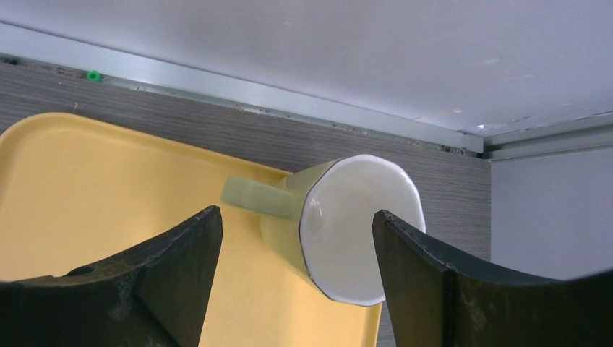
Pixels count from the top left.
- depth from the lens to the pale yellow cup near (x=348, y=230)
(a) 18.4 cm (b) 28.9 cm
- (a) 18.4 cm
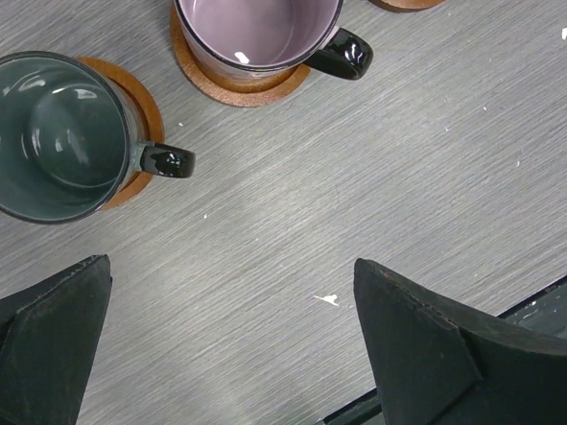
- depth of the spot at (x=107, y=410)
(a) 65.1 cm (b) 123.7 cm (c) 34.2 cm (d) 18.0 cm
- (c) 34.2 cm
